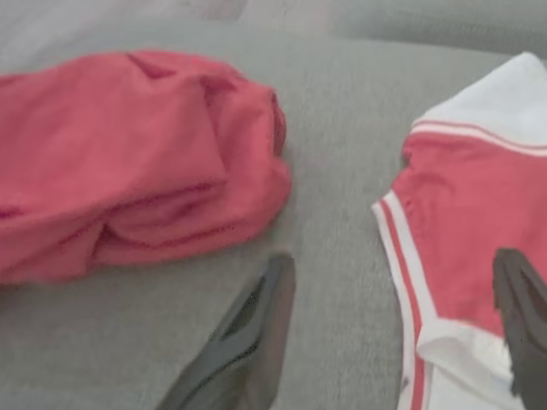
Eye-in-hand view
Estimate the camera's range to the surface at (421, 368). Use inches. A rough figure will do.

7 in

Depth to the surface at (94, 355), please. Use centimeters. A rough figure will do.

20 cm

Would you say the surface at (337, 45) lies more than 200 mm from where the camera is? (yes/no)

Yes

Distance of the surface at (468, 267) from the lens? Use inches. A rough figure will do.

8 in

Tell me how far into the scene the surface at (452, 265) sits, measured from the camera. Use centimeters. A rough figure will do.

21 cm

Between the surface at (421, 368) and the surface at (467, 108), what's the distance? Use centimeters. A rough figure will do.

18 cm

